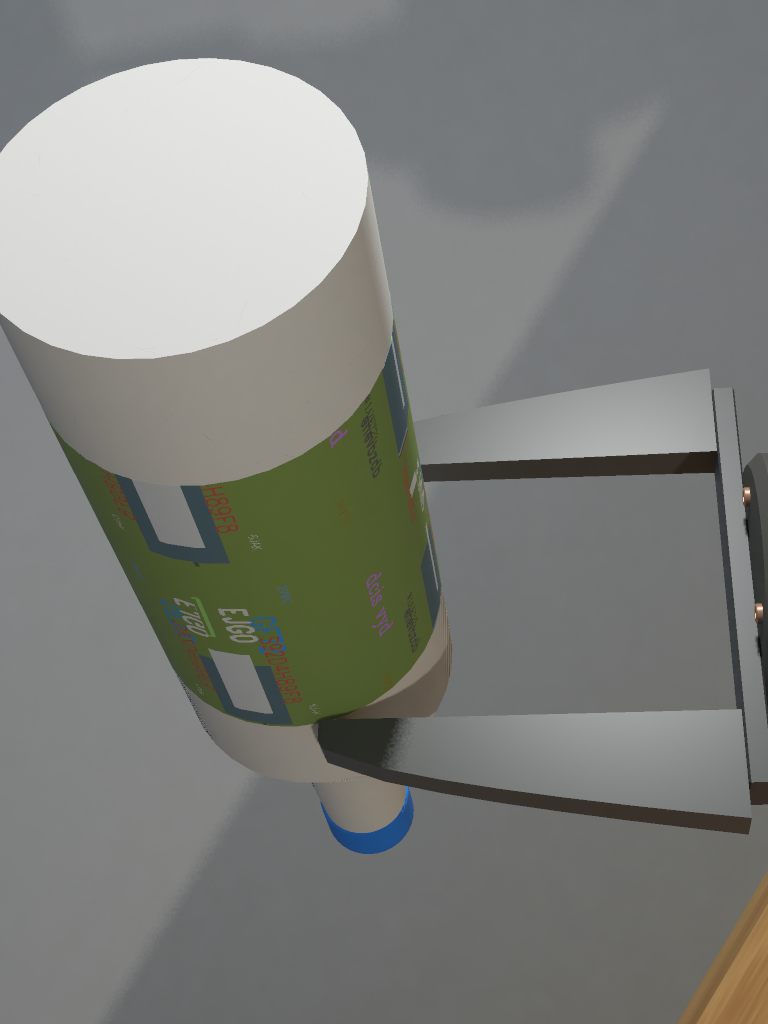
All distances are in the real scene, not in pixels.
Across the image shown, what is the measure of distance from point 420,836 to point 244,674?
1240mm

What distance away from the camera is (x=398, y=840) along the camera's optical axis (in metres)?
0.540

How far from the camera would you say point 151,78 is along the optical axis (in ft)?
1.038

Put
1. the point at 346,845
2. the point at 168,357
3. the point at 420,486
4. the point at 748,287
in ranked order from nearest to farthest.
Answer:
the point at 168,357 < the point at 420,486 < the point at 346,845 < the point at 748,287

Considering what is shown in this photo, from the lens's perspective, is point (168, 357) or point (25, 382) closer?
point (168, 357)

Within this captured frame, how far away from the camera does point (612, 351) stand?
161.1cm

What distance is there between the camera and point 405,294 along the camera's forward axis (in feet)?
5.303

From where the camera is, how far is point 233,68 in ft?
1.034

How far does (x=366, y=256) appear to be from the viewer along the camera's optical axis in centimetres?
29.7

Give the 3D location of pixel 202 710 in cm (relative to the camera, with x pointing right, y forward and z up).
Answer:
(-4.8, 42.0, -5.2)

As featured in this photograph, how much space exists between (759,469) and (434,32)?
132.7cm

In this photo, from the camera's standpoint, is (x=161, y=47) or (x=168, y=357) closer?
(x=168, y=357)

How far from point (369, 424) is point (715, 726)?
124 millimetres

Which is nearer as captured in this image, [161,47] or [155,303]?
[155,303]

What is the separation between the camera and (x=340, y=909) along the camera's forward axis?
5.188ft

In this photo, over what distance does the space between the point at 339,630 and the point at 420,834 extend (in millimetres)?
1252

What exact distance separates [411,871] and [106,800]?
31.2 cm

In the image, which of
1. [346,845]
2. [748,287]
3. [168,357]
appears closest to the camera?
[168,357]

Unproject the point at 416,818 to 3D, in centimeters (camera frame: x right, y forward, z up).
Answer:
(3.2, 158.6, -30.5)

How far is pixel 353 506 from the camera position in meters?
0.336

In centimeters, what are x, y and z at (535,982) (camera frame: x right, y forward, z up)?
(15.0, 157.5, -46.5)

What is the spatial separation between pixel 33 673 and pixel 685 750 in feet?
4.239

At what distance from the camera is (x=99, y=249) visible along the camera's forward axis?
0.961 feet
